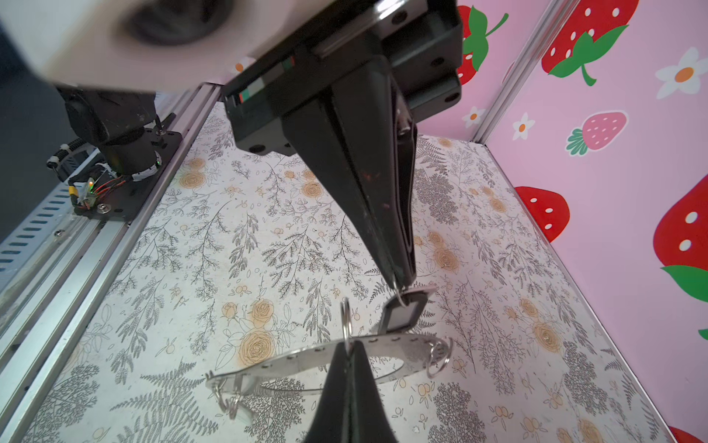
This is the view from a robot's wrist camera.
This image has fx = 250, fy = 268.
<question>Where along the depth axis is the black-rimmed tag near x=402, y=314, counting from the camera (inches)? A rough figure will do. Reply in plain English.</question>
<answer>It's about 4 in away.</answer>
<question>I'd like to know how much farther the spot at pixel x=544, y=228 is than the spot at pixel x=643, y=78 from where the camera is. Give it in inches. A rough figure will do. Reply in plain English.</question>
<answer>5 in farther.</answer>
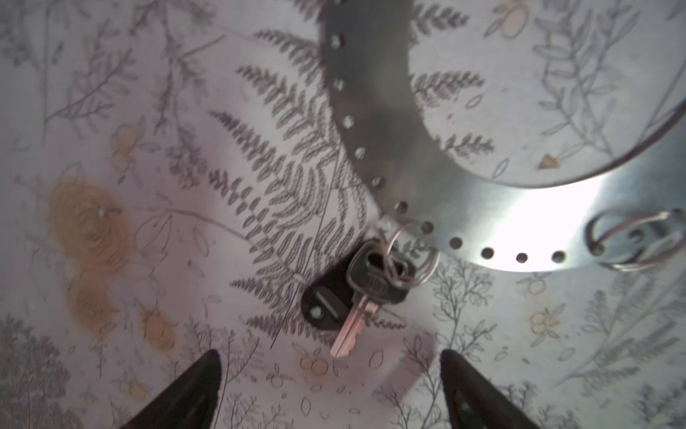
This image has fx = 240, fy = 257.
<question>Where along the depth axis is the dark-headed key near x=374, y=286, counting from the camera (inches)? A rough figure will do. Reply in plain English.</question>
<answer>It's about 4 in away.</answer>
